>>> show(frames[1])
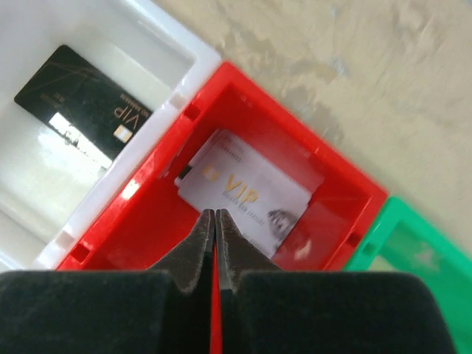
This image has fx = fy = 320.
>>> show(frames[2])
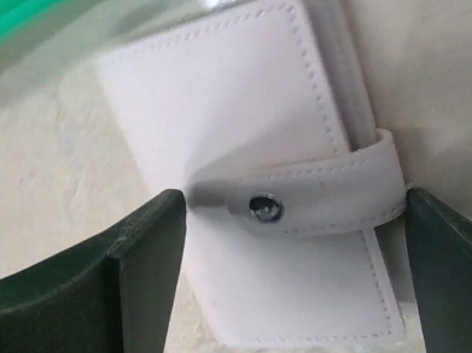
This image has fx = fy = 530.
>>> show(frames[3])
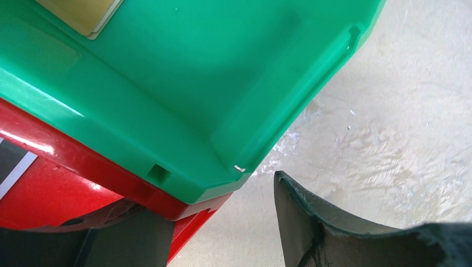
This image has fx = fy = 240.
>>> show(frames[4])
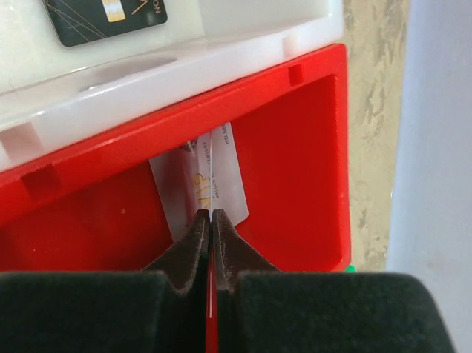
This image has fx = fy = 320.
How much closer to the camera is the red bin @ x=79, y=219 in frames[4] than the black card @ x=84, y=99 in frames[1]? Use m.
0.075
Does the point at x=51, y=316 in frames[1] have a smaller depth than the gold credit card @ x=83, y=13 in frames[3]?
yes
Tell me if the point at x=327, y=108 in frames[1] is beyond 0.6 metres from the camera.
no
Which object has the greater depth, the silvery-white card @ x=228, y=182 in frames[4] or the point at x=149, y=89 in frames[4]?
silvery-white card @ x=228, y=182 in frames[4]
